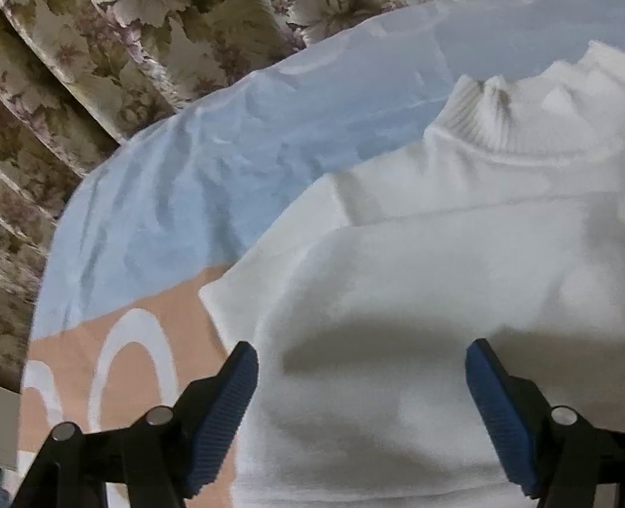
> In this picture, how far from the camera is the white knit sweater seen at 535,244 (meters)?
0.118 meters
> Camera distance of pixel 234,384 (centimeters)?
9.9 centimeters
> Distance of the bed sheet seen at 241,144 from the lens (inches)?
11.0 inches
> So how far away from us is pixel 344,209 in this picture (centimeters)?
18.8 centimeters
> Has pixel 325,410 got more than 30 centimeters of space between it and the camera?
nope
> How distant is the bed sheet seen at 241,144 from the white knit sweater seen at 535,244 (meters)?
0.231 meters
